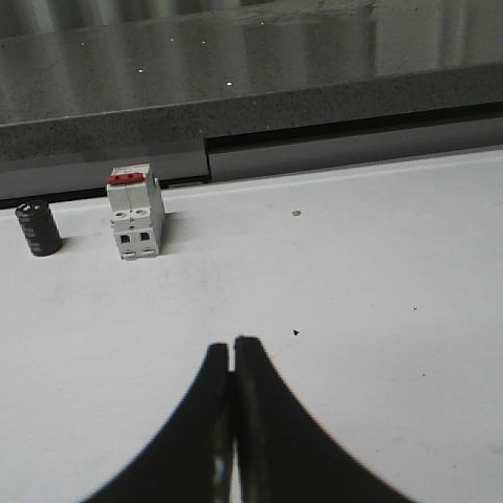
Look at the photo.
Guess the length of the black cylinder at [37, 228]. Answer in m.
Answer: I'd guess 0.052 m.
Estimate how far from the lens the white breaker at [135, 214] is. Answer in m.
Answer: The white breaker at [135, 214] sits about 0.447 m away.
How far is the black cylinder at [37, 228] from where the picture was taken in m?
Answer: It's 0.475 m away.
